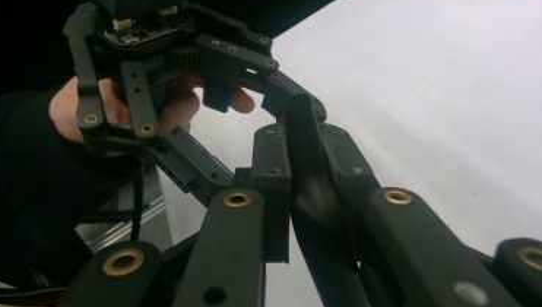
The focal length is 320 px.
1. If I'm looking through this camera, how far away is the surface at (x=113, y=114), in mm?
175mm
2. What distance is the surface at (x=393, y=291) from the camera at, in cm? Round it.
6cm
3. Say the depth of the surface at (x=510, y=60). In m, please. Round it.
0.31m
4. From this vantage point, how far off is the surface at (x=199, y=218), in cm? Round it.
34cm
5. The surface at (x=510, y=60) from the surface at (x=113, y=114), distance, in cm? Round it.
35cm
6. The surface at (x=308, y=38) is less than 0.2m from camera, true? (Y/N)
N
